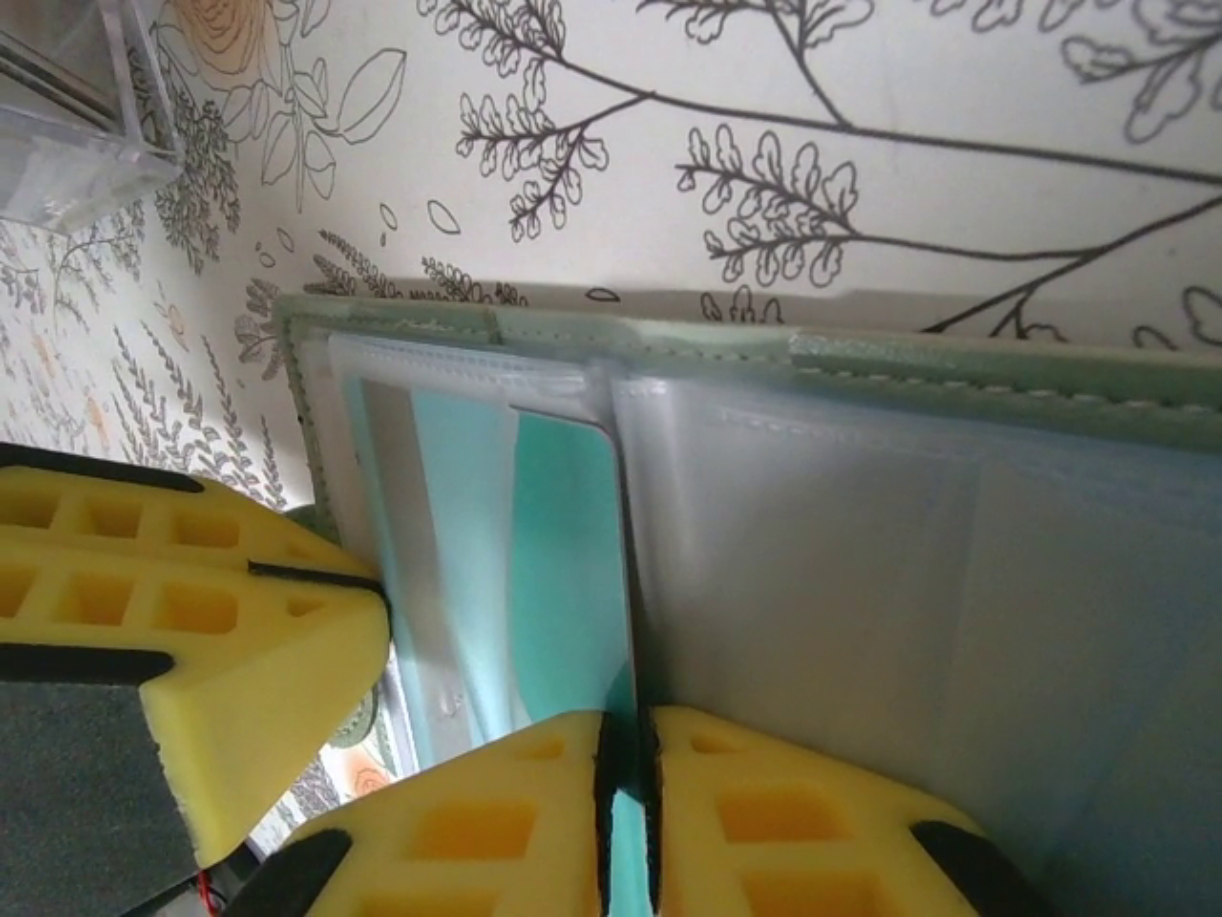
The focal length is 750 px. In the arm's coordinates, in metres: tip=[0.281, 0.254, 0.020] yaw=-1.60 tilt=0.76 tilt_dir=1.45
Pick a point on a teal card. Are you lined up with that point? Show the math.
Teal card: pixel (558, 574)
Going straight down, the gripper lands at: (626, 742)
Gap right in the picture ~ -0.012 m
Gap up in the picture ~ 0.020 m
Picture right, in the arm's axes = (cos(yaw), sin(yaw)) = (cos(-1.60), sin(-1.60)) = (-0.029, -1.000)
Picture up, in the arm's axes = (-sin(yaw), cos(yaw)) = (1.000, -0.029)
Move = gap right * picture right + gap up * picture up = -0.012 * (-0.029, -1.000) + 0.020 * (1.000, -0.029) = (0.020, 0.011) m
Target = tip + move = (0.281, 0.254) + (0.020, 0.011) = (0.301, 0.265) m
Distance to move = sqrt(0.020**2 + 0.011**2) = 0.023 m
Lined up (within 0.02 m)? 0.023 >= 0.02, so no
